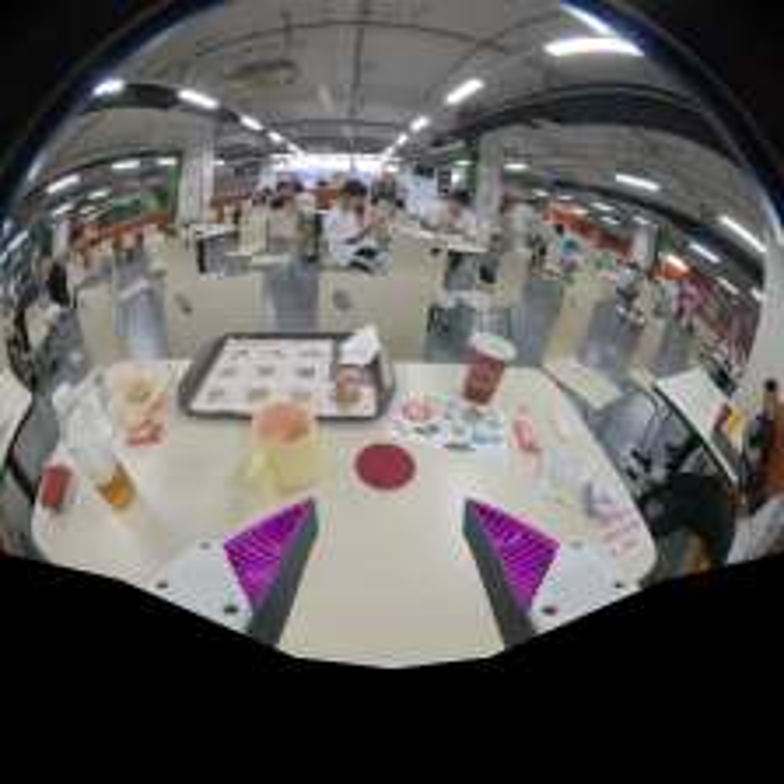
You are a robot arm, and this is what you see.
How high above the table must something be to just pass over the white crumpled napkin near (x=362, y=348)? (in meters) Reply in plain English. It reaches 0.04 metres.
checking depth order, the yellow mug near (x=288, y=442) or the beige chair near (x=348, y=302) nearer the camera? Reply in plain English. The closer one is the yellow mug.
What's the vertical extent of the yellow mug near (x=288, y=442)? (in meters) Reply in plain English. I'd say 0.09 metres.
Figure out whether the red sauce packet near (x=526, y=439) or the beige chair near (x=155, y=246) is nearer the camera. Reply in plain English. The red sauce packet, I think.
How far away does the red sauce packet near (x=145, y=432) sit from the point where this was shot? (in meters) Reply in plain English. 0.41 metres, roughly.
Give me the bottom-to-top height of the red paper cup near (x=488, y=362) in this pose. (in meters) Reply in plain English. Its top is 0.12 metres up.
